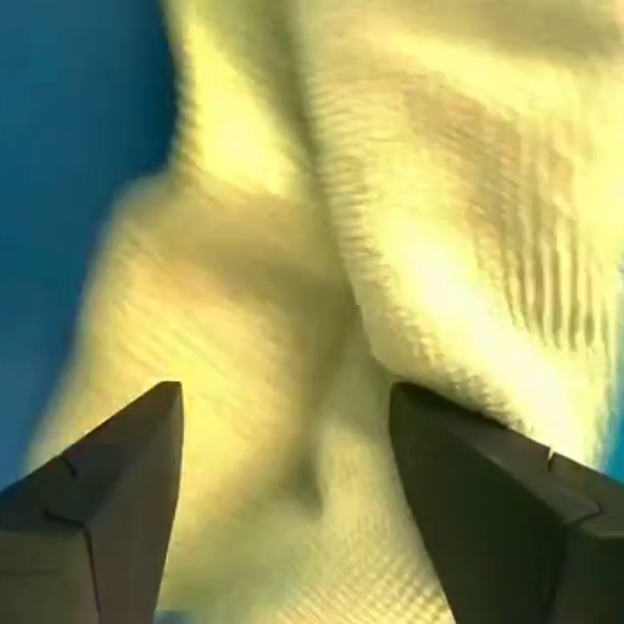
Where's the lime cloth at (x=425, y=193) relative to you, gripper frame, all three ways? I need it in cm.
right by 1.9 / up by 4.1 / forward by 0.2
